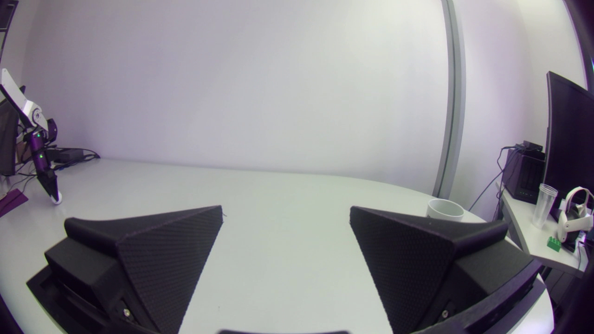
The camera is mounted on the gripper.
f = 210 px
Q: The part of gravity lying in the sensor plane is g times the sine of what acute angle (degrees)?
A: ~74 deg.
